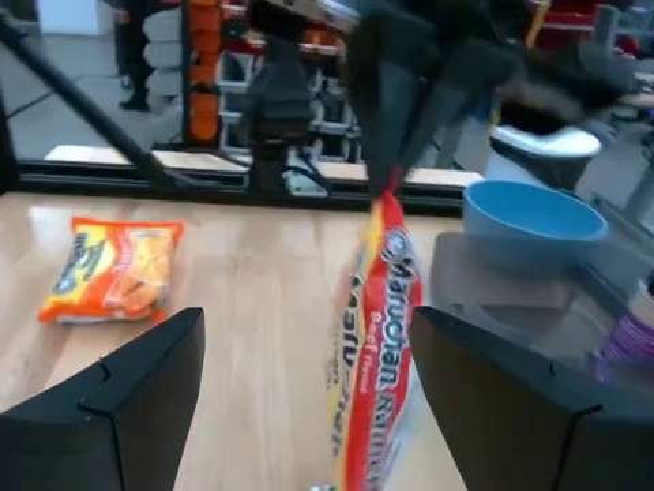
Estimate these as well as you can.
Question: How far left or right, up or down, and forward or back must the fingertips move to reach the purple label near (635, 341), in cm?
Answer: 27.8cm to the right; 13.2cm down; 19.6cm forward

Question: The blue bowl near (529, 251) — left of the gripper or not? Write 1 for yes and 0 for no.
Answer: 0

Question: Along the gripper's forward direction, how far do the fingertips have left to the blue bowl near (529, 251), in cm?
Answer: Approx. 32.9cm

